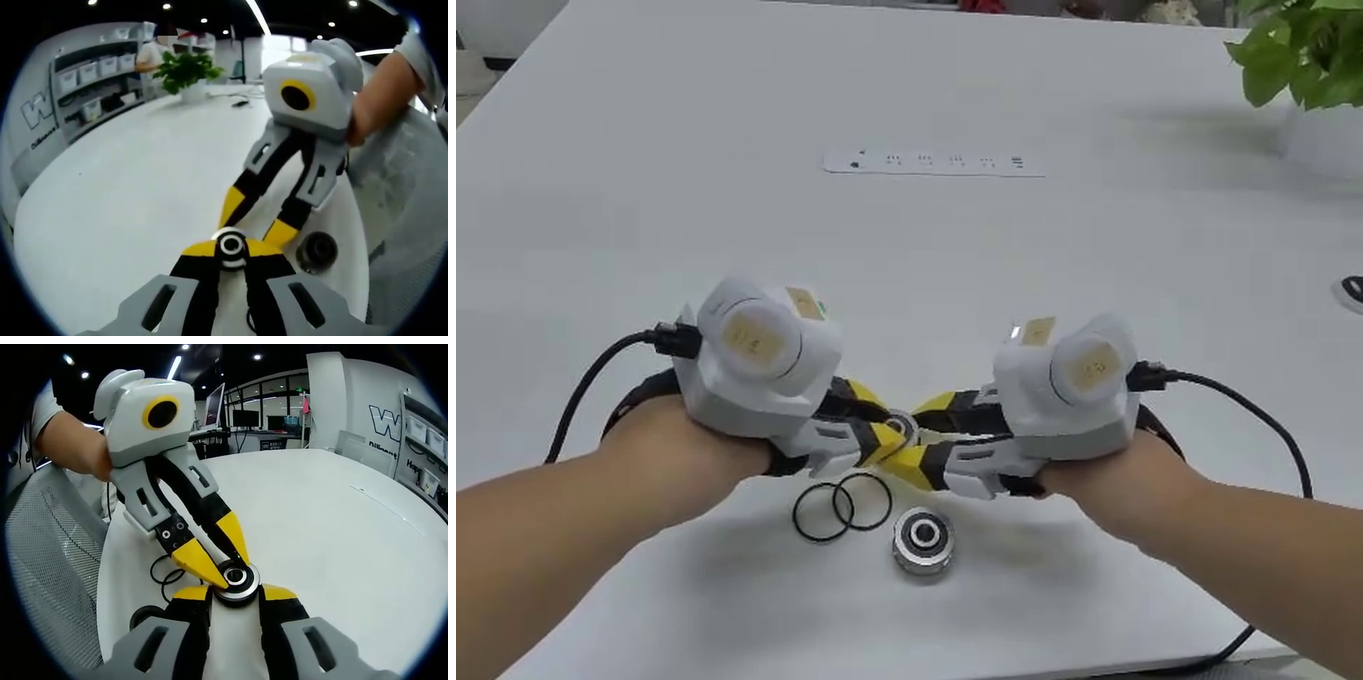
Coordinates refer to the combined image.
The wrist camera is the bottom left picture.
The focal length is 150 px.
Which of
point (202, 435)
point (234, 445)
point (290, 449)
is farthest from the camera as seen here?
point (234, 445)

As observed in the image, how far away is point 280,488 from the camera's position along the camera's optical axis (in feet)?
0.970

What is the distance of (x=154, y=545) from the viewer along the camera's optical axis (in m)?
0.177

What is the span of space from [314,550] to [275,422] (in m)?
3.288

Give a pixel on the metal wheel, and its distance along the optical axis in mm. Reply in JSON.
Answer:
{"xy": [238, 584], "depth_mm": 110}

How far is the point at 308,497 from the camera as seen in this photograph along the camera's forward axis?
0.855ft

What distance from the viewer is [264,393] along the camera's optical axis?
292.7cm

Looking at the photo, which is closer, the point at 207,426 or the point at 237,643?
the point at 237,643

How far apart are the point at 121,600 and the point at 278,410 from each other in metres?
4.139

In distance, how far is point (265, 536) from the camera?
0.181 meters

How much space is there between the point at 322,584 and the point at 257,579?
0.231 ft

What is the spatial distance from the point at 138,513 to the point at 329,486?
386 millimetres

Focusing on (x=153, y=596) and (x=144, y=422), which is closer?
(x=144, y=422)

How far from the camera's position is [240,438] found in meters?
2.039

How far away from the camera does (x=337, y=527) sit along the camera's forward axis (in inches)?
7.18

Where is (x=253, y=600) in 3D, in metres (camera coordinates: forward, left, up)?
(0.113, -0.020, -0.074)

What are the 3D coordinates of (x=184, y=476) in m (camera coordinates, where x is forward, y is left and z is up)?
(0.115, 0.038, 0.032)

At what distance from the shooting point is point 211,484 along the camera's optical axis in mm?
126
